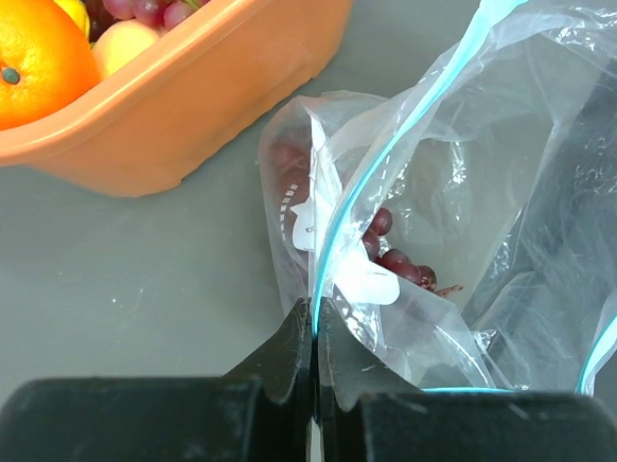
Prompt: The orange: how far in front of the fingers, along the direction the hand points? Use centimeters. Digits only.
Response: 9.3

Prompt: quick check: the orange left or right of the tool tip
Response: left

